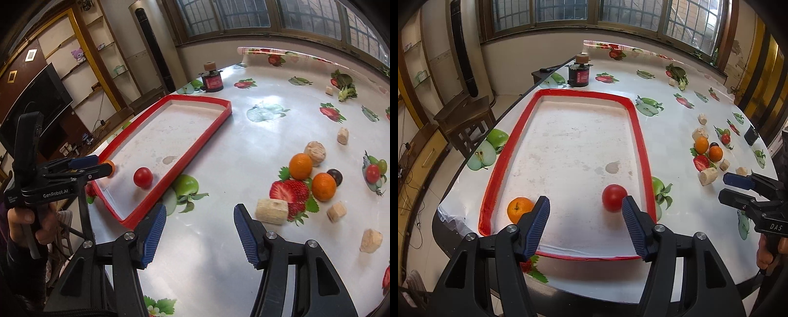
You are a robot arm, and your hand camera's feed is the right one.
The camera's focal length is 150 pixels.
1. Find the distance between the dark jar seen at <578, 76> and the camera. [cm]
35.2 cm.
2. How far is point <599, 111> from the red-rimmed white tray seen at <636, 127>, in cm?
9.0 cm.
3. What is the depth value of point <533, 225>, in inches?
3.1 in.
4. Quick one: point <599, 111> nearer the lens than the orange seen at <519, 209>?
No.
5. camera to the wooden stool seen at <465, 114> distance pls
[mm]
768 mm.
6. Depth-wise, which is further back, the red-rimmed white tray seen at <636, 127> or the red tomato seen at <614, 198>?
The red-rimmed white tray.
